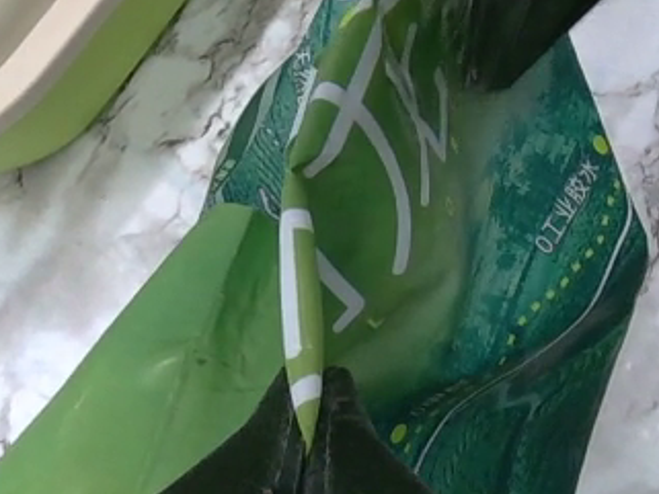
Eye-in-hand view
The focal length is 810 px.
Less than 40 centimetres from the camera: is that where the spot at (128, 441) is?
Yes
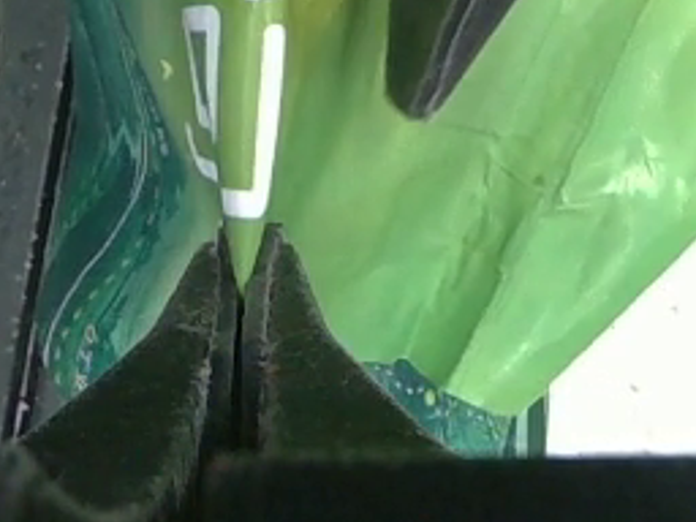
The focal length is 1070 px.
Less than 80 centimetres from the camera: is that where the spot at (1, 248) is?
Yes
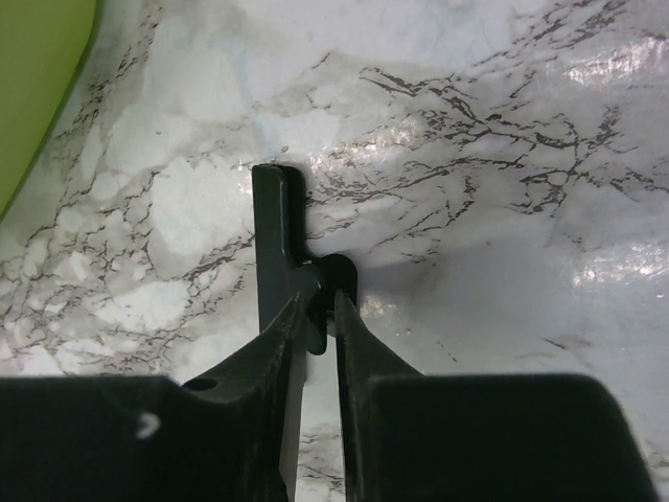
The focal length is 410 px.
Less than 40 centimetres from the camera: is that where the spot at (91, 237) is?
Yes
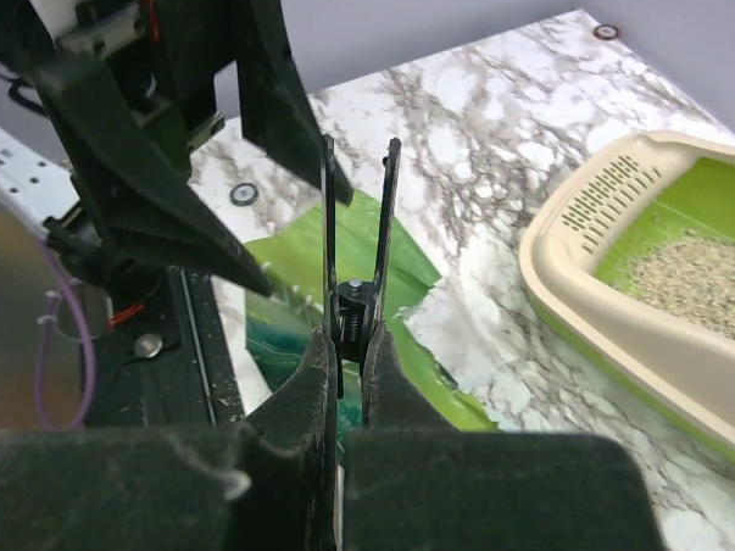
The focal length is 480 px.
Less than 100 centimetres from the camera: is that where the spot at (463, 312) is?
Yes
